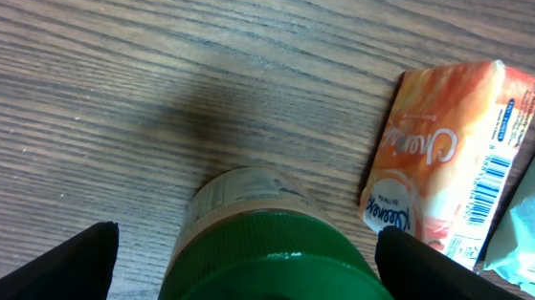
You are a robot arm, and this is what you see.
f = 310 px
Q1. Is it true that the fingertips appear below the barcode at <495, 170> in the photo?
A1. Yes.

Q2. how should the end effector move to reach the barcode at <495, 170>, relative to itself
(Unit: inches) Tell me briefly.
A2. Looks like 3.3 inches right, 0.5 inches up and 0.7 inches forward.

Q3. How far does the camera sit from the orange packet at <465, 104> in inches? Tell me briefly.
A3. Roughly 4.2 inches from the viewpoint.

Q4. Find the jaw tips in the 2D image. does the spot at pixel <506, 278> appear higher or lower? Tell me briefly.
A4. In the 2D image, the spot at pixel <506, 278> appears lower than the jaw tips.

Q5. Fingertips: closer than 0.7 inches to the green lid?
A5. No

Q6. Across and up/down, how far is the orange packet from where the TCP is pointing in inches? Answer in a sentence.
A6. Shift 3.0 inches right and 1.3 inches up.

